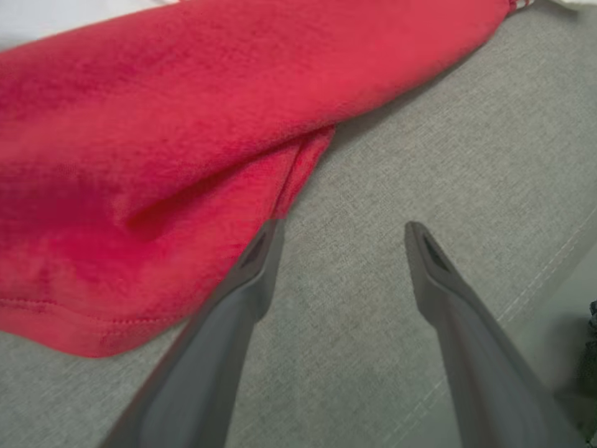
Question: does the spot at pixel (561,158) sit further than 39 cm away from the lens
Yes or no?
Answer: No.

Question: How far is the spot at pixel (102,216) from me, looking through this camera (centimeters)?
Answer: ~11.7 cm.

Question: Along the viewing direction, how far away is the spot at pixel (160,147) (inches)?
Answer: ~4.3 in.

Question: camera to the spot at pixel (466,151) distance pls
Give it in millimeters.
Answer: ~151 mm.

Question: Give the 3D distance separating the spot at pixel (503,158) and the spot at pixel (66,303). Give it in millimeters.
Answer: ~210 mm.

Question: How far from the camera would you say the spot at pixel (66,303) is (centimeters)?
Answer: ~12.0 cm.

